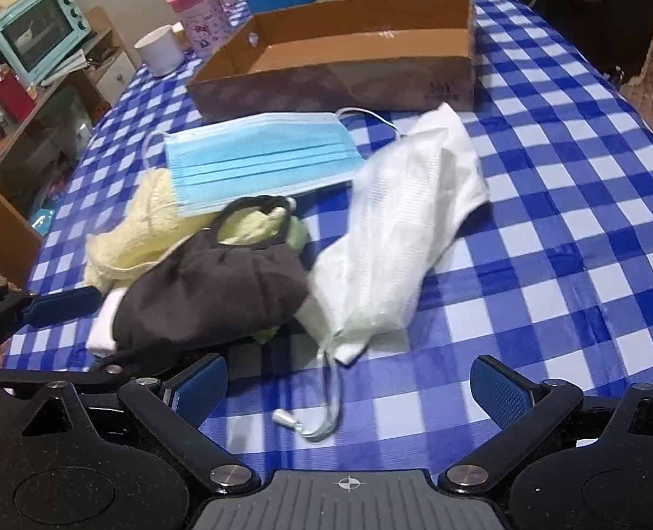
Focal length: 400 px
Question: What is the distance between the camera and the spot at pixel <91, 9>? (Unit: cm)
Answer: 112.1

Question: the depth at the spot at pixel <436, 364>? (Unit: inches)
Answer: 9.7

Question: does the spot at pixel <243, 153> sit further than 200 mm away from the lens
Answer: Yes

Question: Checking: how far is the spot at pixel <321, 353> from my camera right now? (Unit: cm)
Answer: 26.6

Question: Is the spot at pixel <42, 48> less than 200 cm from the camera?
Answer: Yes

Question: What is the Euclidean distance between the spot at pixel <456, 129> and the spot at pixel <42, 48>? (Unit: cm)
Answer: 140.3

